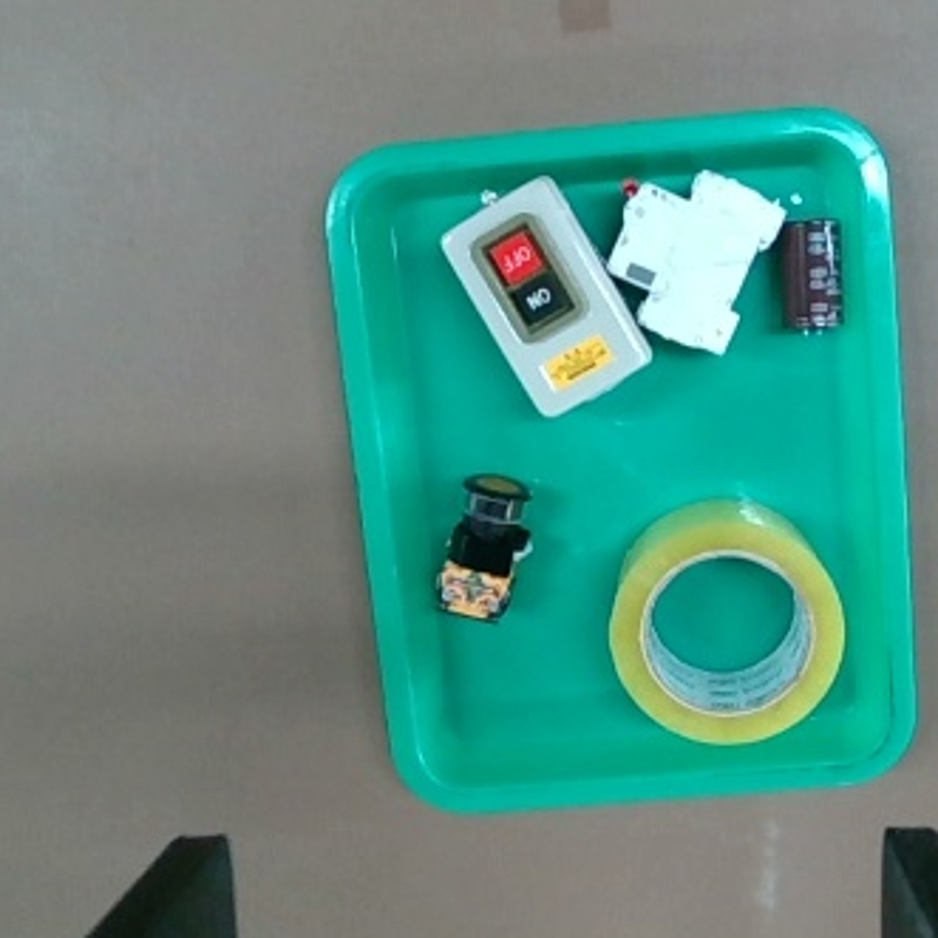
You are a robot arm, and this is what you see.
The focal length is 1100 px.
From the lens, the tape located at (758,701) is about 53.2cm away.
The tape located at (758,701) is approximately 10.8cm in width.
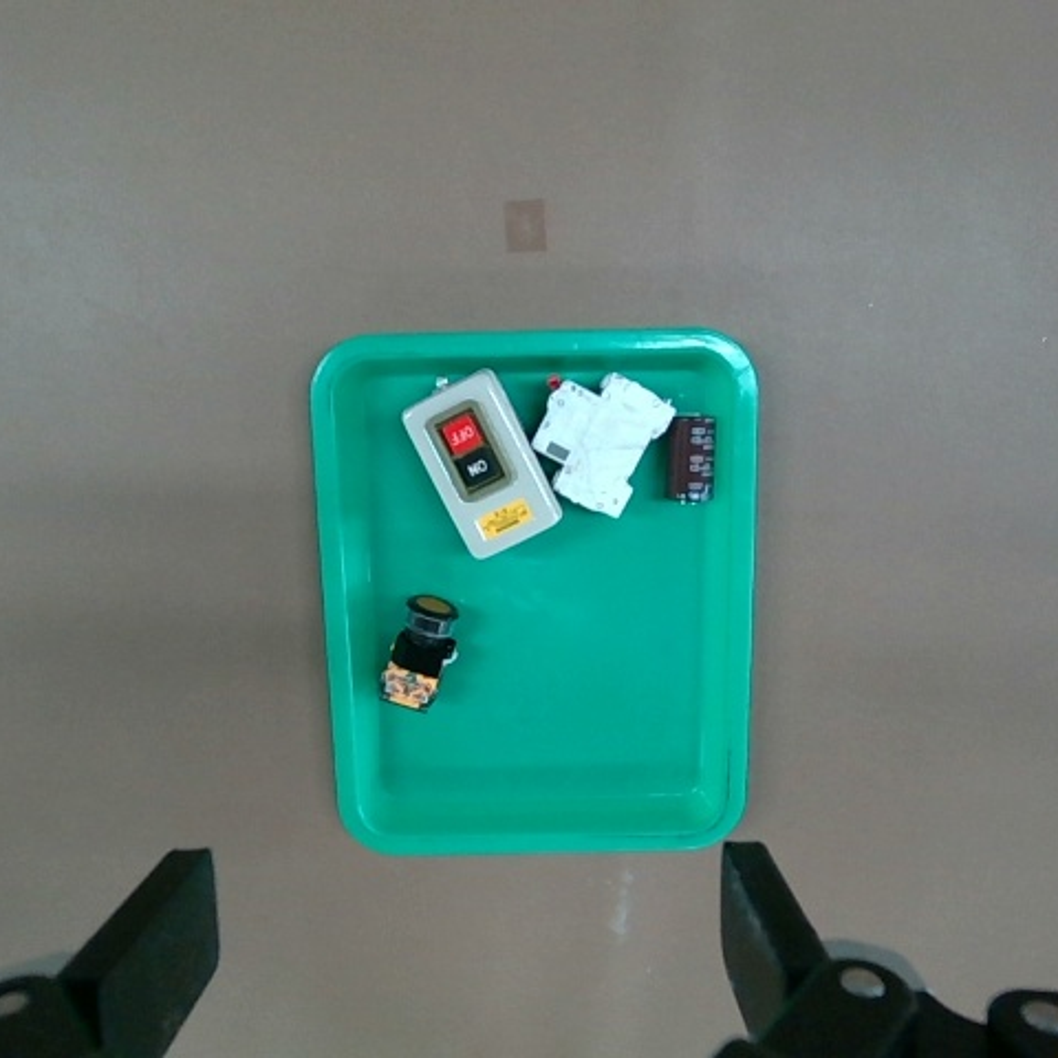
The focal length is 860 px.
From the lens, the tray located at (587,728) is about 57.0cm away.
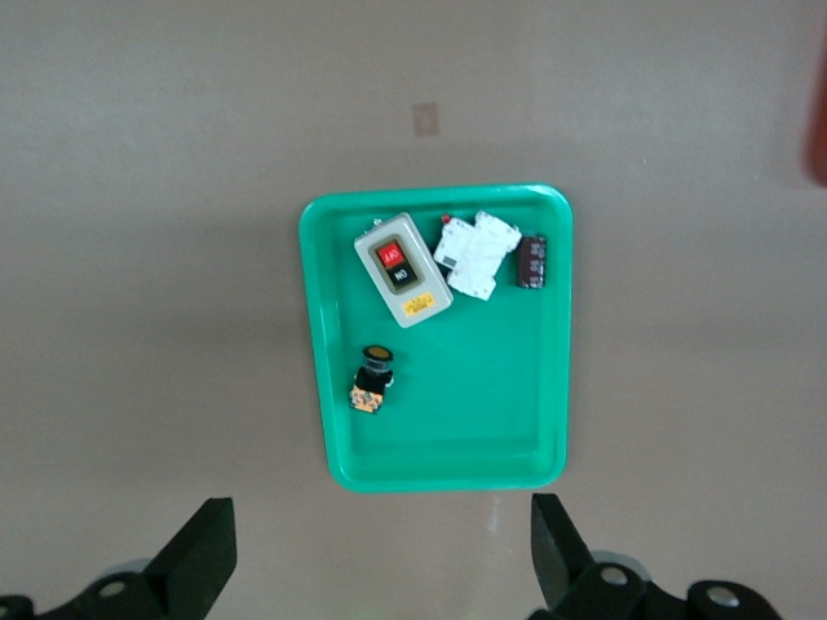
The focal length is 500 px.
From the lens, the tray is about 56.7cm away.
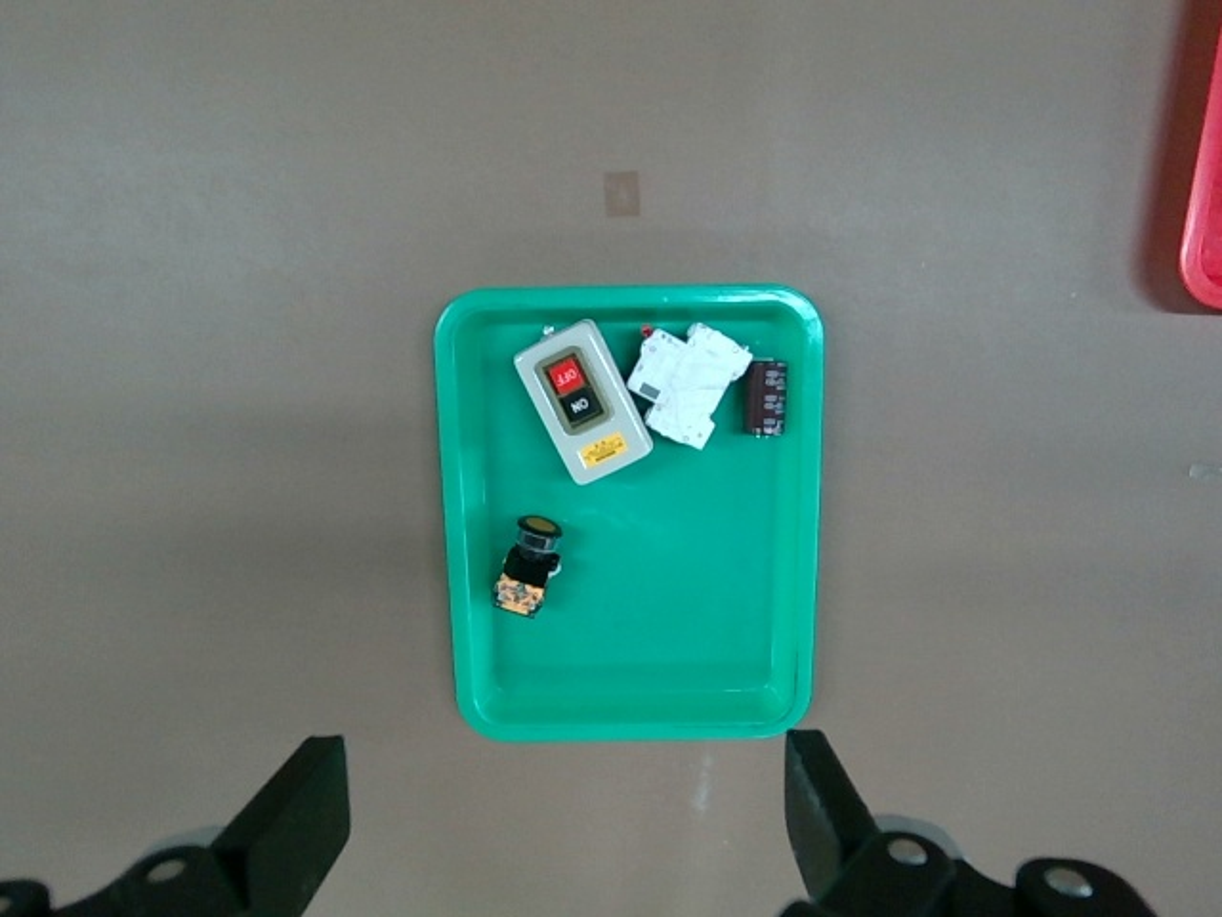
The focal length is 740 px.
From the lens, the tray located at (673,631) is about 56.8cm away.
